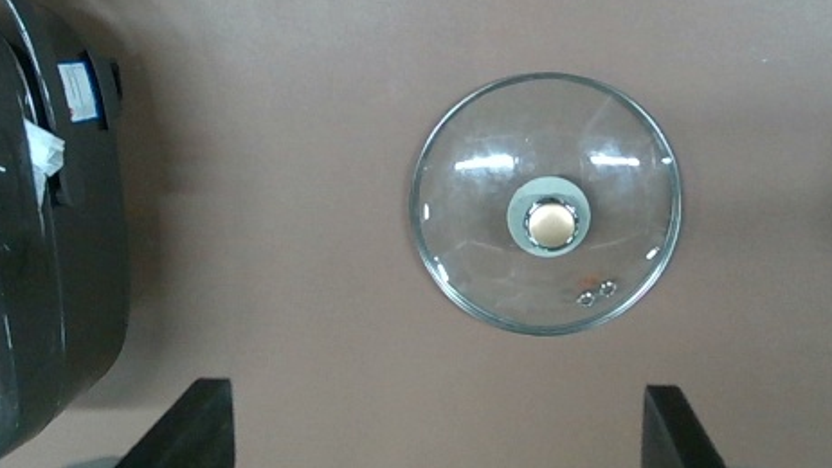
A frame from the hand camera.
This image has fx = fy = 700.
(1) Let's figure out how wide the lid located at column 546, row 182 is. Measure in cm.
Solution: 24.1
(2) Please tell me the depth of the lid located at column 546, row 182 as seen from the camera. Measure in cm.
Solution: 59.4
